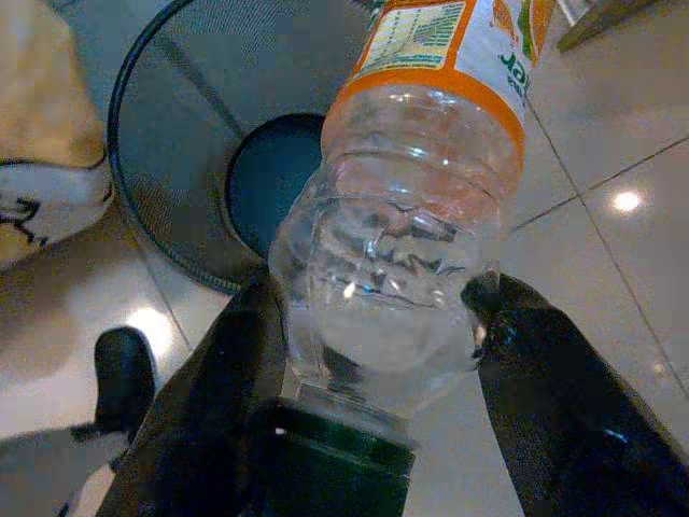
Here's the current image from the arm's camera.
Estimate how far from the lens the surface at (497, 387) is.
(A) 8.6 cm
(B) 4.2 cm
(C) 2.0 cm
A

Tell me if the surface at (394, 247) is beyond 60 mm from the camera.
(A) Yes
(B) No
A

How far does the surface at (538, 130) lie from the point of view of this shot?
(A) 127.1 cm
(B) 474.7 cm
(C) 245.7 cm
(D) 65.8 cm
D

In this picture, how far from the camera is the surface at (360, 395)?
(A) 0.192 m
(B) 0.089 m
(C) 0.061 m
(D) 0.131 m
B

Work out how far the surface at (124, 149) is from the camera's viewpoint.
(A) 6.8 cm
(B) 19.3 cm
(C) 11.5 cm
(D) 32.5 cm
D

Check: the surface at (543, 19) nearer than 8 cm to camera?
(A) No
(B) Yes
A

